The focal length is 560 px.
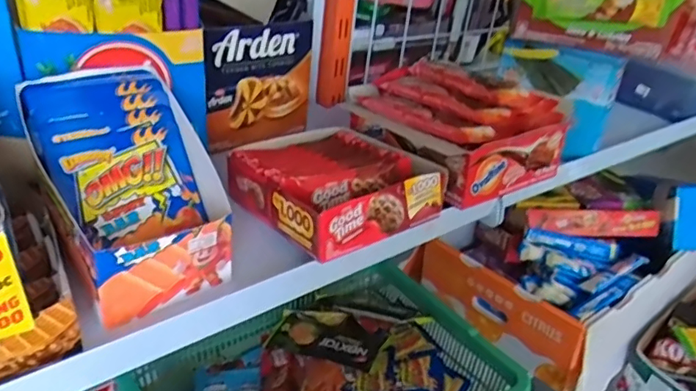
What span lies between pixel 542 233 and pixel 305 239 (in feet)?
1.98

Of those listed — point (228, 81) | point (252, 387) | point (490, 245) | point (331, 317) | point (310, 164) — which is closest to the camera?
point (310, 164)

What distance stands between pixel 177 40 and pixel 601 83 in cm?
44.6

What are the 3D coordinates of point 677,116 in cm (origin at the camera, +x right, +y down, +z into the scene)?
(49.6, -11.9, 84.7)

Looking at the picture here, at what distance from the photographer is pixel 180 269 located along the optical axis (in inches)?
15.01

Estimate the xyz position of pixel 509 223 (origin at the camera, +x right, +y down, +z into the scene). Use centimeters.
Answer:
(27.9, 4.7, 97.1)

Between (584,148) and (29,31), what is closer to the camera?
(29,31)

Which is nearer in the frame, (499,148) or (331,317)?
(499,148)

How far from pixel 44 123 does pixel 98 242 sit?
91 millimetres

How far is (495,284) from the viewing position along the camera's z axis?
884 mm

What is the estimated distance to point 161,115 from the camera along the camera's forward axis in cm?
43.4

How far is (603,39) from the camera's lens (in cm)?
62.1

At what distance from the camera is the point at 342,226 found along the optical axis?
42.6 centimetres

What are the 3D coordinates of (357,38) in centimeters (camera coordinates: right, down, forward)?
(1.4, -21.7, 77.8)

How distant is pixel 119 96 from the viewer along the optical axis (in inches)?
16.69

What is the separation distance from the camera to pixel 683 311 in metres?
0.93

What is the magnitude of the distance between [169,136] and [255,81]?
6.74 inches

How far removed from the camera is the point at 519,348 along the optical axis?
889mm

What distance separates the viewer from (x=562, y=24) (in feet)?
2.04

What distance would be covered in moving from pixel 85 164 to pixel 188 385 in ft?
1.55

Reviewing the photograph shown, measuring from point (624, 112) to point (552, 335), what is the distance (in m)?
0.37

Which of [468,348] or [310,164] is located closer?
[310,164]

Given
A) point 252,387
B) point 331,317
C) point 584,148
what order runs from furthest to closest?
point 331,317 > point 252,387 > point 584,148
